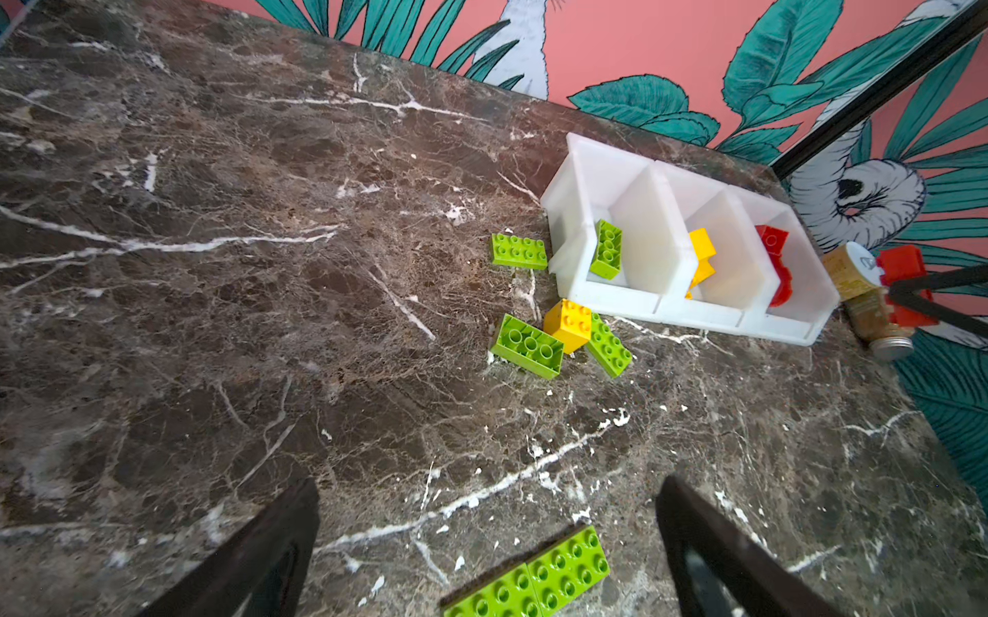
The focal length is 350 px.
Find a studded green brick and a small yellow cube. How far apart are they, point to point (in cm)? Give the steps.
Studded green brick: at (523, 343), depth ≈ 31.6 cm
Small yellow cube: at (567, 320), depth ≈ 31.7 cm
Offset in the image plane ≈ 4.6 cm
Depth offset = 31.7 − 31.6 = 0.1 cm
Distance = √(offset in the image plane² + depth offset²) = √(4.6² + 0.1²) = 4.6 cm
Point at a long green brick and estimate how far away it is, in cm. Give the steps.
Pixel: (571, 566)
Opposite edges: (536, 592), (601, 549)
Span in the image = √((601 − 536)² + (592 − 549)²) = 78 px
Actual span ≈ 6.0 cm
Distance = focal length × actual span / span in the image = 350 × 6.0 / 78 = 26.9 cm
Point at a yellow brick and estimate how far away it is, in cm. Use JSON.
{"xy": [708, 253], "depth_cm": 39.6}
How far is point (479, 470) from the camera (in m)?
0.28
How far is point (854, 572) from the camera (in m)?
0.35
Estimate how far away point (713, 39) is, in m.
0.54
